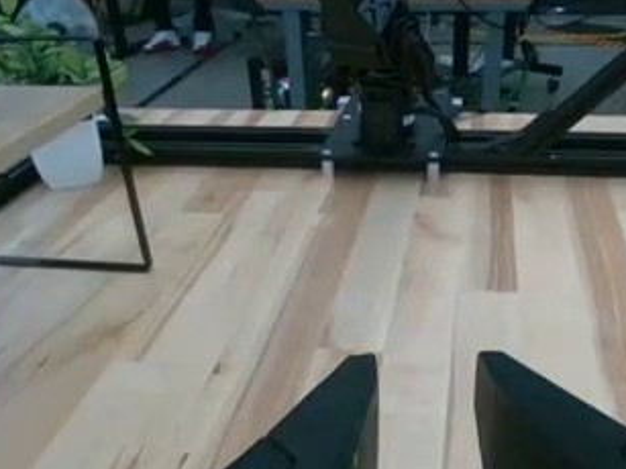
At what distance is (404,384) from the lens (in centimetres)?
40.8

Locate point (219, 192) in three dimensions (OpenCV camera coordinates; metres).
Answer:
(-0.095, -0.042, 0.695)

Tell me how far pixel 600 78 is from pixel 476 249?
0.222 m

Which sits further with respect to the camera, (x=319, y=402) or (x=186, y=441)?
(x=186, y=441)

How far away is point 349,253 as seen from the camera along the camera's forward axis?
56.1 cm

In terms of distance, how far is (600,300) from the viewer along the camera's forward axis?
0.469 m

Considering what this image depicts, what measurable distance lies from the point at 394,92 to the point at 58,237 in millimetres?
350

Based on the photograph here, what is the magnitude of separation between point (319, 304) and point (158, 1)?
4.068 m

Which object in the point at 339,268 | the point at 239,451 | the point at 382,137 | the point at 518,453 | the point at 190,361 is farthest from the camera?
the point at 382,137

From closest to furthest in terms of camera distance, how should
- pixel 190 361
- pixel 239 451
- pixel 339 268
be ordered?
pixel 239 451
pixel 190 361
pixel 339 268

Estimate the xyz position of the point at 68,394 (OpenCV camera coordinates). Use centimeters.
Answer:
(-15.5, 10.3, 43.0)

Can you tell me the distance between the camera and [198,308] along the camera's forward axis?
1.658 ft

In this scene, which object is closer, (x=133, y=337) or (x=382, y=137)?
(x=133, y=337)

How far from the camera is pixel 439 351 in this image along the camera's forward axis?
434mm

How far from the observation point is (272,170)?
737 millimetres

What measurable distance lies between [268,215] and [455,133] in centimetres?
23.2

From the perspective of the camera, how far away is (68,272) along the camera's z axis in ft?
1.870

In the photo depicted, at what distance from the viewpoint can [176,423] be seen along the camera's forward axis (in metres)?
0.397

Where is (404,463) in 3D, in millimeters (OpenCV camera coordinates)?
(50, 125, 351)

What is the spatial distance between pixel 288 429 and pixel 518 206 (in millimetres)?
578

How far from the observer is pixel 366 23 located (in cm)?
58.8

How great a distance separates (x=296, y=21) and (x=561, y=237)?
148.8cm

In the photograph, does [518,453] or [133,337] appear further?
[133,337]
